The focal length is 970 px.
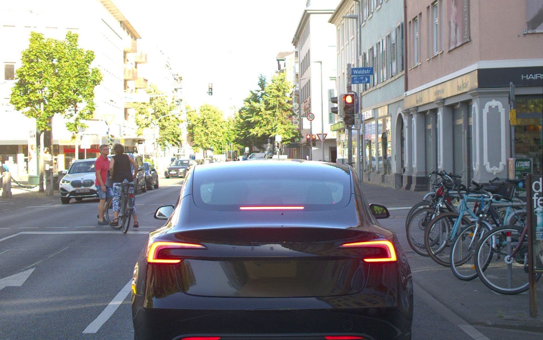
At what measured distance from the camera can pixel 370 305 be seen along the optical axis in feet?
19.3

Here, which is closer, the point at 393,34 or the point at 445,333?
the point at 445,333

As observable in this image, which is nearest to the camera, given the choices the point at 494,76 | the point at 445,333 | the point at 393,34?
the point at 445,333

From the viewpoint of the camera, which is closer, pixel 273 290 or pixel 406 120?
pixel 273 290

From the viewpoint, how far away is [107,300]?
1014 centimetres

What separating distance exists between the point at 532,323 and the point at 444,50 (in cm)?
2660

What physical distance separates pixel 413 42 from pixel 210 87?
85.9 ft

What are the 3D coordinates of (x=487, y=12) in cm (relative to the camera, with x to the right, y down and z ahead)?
(615, -430, 2733)

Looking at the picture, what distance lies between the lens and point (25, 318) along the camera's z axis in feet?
29.6

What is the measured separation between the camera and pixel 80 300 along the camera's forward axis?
10161mm

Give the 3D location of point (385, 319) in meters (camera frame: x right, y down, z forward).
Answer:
(0.68, 0.89, 5.69)

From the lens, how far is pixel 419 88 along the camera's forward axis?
38877 millimetres

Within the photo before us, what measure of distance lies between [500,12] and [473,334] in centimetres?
2034

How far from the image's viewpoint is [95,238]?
1741cm

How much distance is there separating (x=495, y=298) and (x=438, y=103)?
997 inches

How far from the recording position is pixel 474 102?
3006 cm

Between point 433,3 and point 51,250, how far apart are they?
23.3 m

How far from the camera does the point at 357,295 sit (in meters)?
5.68

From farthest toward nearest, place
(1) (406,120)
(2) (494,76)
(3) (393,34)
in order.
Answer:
(3) (393,34) > (1) (406,120) > (2) (494,76)

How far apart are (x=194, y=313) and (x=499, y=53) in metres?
22.8

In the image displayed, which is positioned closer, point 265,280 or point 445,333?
point 265,280

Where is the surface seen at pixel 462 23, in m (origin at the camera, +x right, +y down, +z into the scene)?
(6.05, -4.45, 30.43)

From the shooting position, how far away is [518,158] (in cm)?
2704
